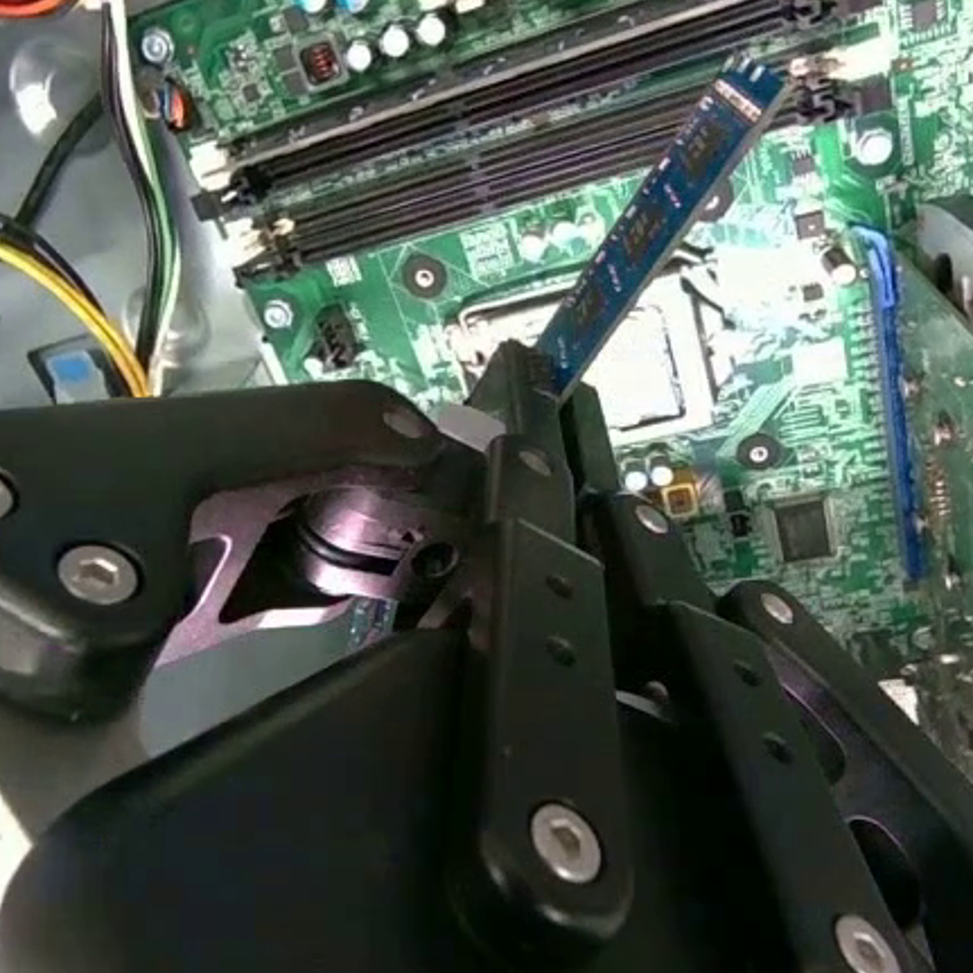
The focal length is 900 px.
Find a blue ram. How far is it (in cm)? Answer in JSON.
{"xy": [664, 208], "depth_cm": 15.2}
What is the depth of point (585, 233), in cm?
22.8
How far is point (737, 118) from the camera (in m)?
0.14
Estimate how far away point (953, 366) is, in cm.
17.8
